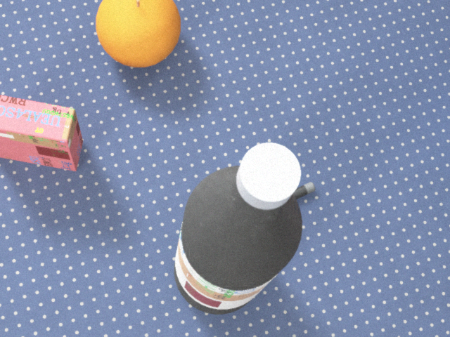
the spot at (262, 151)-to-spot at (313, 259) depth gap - 29.5 centimetres
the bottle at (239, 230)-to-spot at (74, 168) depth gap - 23.4 centimetres
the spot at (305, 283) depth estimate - 67.2 centimetres
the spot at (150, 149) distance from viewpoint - 69.4 centimetres
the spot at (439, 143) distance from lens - 72.2 centimetres
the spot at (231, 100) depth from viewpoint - 71.5 centimetres
